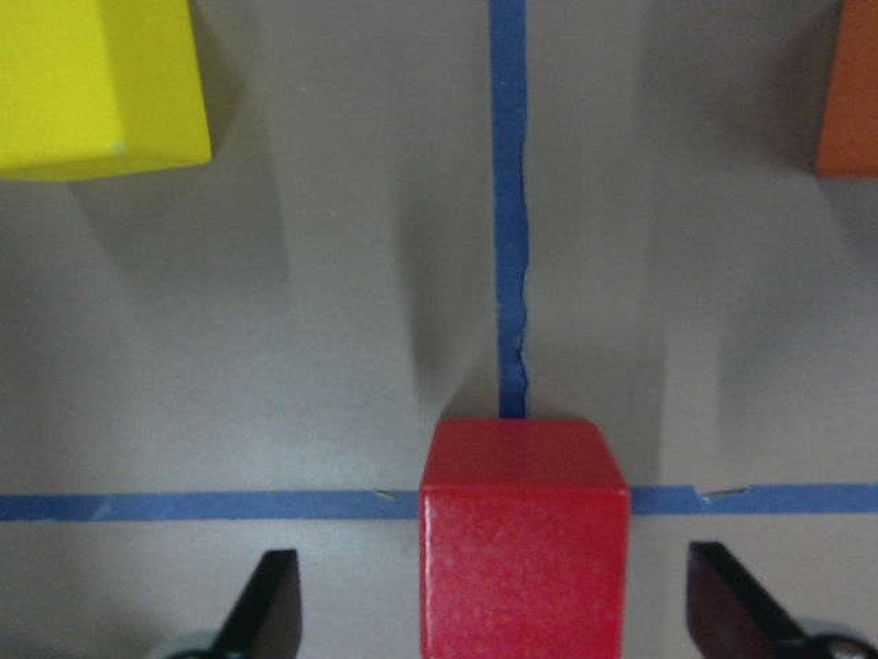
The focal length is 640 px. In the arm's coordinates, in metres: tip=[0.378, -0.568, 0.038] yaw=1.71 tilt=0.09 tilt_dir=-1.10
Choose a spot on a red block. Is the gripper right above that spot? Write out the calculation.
Red block: pixel (526, 500)
Where the gripper would land: (488, 559)
Gap right in the image ≈ 0.010 m
Gap up in the image ≈ 0.018 m
Image right, in the arm's axes = (cos(yaw), sin(yaw)) = (cos(1.71), sin(1.71)) = (-0.139, 0.990)
Image up, in the arm's axes = (-sin(yaw), cos(yaw)) = (-0.990, -0.139)
Move = gap right * image right + gap up * image up = 0.010 * (-0.139, 0.990) + 0.018 * (-0.990, -0.139) = (-0.019, 0.007) m
New position = tip + move = (0.378, -0.568) + (-0.019, 0.007) = (0.359, -0.561) m
Distance to move = sqrt((-0.019)^2 + 0.007^2) = 0.02025 m
Lined up (within 0.02 m)? 0.02025 >= 0.02, so no
